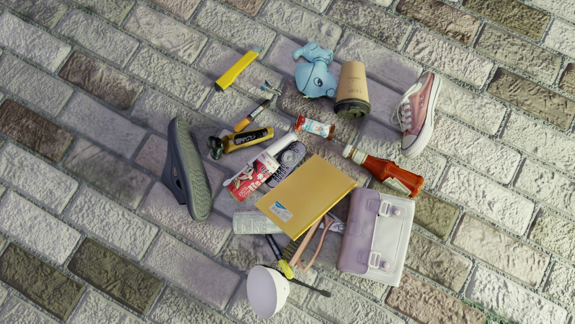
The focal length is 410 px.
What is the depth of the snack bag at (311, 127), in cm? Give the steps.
Edges: (296, 121), (333, 133)
True size across the view ≈ 9.9 cm
Apparent size = sqrt((333 - 296)^2 + (133 - 121)^2) = 39 px
Depth = focal length * true size / apparent size = 410 * 9.9 / 39 = 104.1 cm
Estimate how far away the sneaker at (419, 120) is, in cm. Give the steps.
Edges: (425, 72), (409, 158)
True size across the view ≈ 21.6 cm
Apparent size = sqrt((425 - 409)^2 + (158 - 72)^2) = 87 px
Depth = focal length * true size / apparent size = 410 * 21.6 / 87 = 101.8 cm
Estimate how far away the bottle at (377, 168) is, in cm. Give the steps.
Edges: (344, 148), (421, 189)
True size across the view ≈ 21.5 cm
Apparent size = sqrt((421 - 344)^2 + (189 - 148)^2) = 87 px
Depth = focal length * true size / apparent size = 410 * 21.5 / 87 = 101.3 cm
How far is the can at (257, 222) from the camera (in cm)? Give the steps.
Edges: (233, 230), (283, 231)
True size across the view ≈ 11.9 cm
Apparent size = sqrt((283 - 233)^2 + (231 - 230)^2) = 50 px
Depth = focal length * true size / apparent size = 410 * 11.9 / 50 = 97.6 cm
